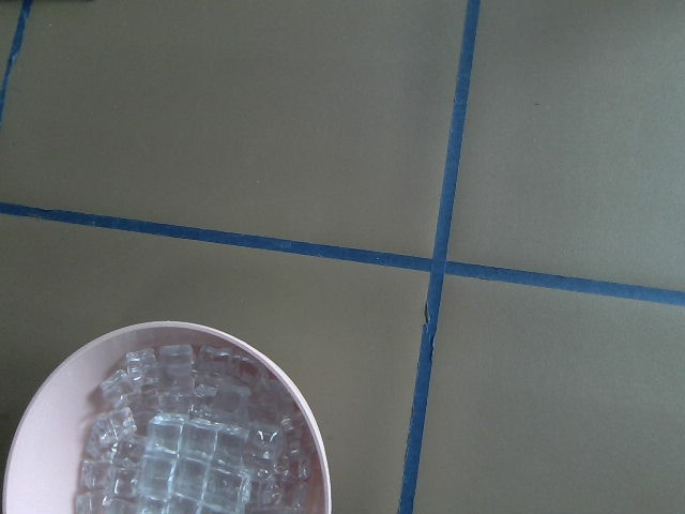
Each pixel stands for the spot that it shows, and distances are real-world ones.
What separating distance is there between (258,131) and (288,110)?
0.030m

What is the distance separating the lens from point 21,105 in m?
0.444

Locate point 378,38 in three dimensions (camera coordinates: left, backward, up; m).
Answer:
(-0.028, -0.408, 0.179)

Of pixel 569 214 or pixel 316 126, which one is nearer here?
pixel 569 214

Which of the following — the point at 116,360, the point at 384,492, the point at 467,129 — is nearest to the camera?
the point at 116,360

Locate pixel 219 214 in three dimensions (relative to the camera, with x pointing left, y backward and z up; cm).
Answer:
(10.2, -40.8, 3.4)

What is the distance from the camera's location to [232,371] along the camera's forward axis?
13.48 inches

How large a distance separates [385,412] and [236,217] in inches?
7.64

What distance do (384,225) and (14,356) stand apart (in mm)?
330

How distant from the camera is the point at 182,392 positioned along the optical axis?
0.342 metres

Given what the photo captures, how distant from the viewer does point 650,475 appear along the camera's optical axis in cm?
34.5

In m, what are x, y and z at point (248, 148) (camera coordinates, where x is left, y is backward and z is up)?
(0.079, -0.411, 0.089)

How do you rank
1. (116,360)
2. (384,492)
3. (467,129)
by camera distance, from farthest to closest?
1. (467,129)
2. (384,492)
3. (116,360)

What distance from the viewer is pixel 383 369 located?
1.232 feet

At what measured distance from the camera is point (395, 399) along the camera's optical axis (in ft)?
1.220

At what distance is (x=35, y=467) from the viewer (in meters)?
0.319

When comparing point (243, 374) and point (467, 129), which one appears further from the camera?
point (467, 129)

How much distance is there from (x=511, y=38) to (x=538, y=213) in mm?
143

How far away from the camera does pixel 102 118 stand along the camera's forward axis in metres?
0.432

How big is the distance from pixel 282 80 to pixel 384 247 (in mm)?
166

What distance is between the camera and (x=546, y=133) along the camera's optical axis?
381 mm

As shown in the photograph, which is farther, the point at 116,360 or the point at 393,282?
the point at 393,282

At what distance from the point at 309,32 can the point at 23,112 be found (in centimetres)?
26.8
